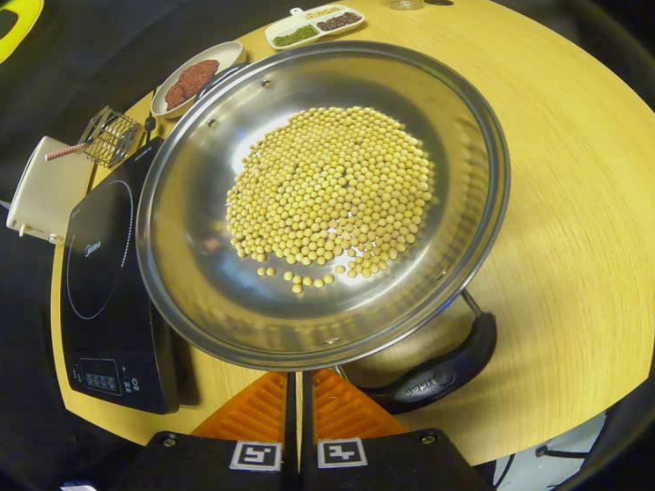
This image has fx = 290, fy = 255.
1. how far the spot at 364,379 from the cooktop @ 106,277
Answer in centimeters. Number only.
29.5
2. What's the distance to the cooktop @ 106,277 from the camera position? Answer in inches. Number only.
9.8
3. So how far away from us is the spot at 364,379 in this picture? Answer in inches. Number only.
7.2
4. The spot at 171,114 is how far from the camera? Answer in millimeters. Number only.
352
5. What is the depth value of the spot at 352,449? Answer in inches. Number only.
2.4
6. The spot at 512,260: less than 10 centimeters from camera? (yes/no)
No.
